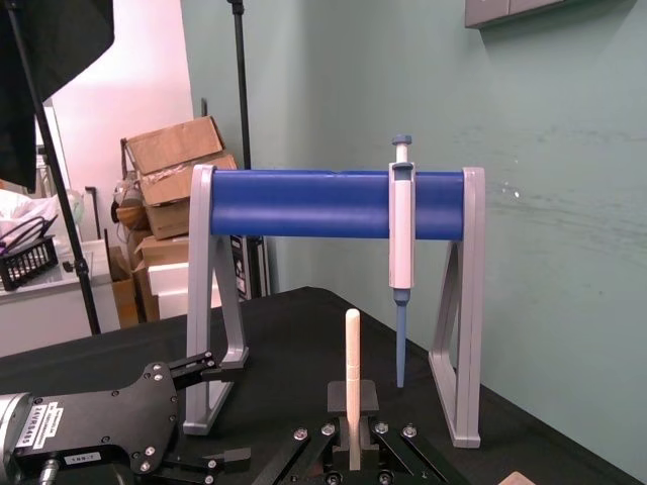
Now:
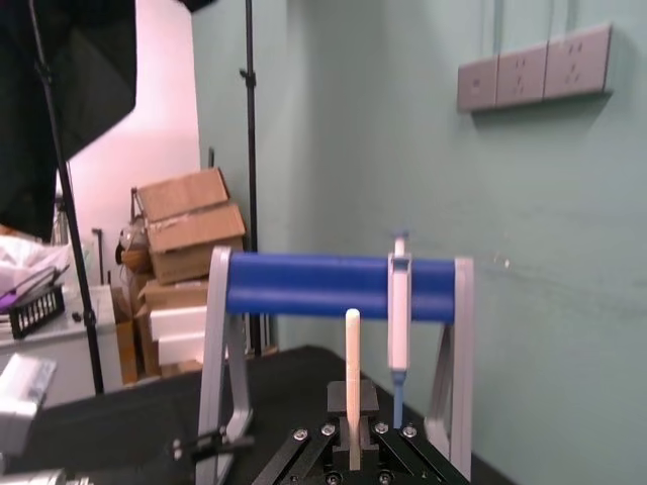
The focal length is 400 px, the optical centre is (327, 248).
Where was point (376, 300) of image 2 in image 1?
[376, 217]
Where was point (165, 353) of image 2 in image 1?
[165, 307]
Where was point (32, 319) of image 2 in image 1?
[24, 271]
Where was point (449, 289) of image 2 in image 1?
[457, 201]
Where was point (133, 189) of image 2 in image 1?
[123, 140]
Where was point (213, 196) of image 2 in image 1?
[207, 145]
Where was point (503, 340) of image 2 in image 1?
[511, 276]
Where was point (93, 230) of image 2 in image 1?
[87, 188]
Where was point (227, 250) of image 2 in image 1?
[210, 167]
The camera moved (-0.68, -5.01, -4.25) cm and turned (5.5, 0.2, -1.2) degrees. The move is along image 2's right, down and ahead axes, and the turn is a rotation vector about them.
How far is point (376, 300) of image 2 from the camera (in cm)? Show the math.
In image 1: (376, 217)
Lens distortion: small
Corrected for the turn = (376, 217) rotated by (-5.5, -0.2, 1.2) degrees = (375, 256)
Disparity in y = 256 - 300 = -44 px
Pixels from centre = 256 - 248 = 8 px
Depth = (focal length * move down - pixels from centre * move ahead) / disparity = (400 * (-5.01) - 8 * (-4.25)) / (-44) = (-2004 - (-34)) / (-44) = -1970 / (-44) = 44.8 cm
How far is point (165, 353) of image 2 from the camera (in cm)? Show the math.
In image 1: (165, 307)
Lens distortion: small
Corrected for the turn = (165, 307) rotated by (-5.5, -0.2, 1.2) degrees = (159, 344)
Disparity in y = 344 - 353 = -9 px, too small to triangulate
Depth by eye ≈ 162.8 cm
